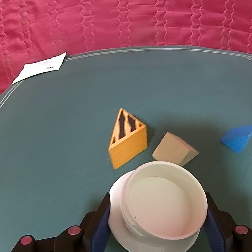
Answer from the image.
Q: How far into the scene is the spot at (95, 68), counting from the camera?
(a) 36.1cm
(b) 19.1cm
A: (a)
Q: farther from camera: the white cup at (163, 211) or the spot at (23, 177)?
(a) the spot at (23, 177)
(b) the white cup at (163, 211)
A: (a)
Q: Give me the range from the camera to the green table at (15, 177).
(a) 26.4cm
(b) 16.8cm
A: (b)
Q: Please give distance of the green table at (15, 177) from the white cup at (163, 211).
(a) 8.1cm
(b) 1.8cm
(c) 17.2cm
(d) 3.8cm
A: (c)
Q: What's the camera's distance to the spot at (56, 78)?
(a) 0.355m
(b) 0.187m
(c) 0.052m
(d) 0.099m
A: (a)
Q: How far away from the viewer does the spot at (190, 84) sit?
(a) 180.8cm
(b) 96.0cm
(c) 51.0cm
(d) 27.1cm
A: (d)
